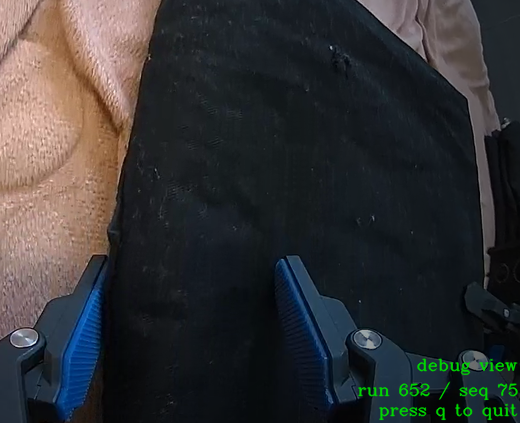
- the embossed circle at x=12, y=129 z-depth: 9.3 centimeters
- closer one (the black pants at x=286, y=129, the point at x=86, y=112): the point at x=86, y=112
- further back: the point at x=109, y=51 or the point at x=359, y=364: the point at x=109, y=51
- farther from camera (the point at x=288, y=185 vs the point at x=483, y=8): the point at x=483, y=8
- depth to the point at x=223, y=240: 11.4 centimeters
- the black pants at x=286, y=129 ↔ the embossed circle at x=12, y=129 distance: 9.1 centimeters
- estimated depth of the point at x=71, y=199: 10.6 centimeters
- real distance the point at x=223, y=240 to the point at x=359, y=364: 5.6 centimeters
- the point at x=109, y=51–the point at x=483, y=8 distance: 175.7 centimeters
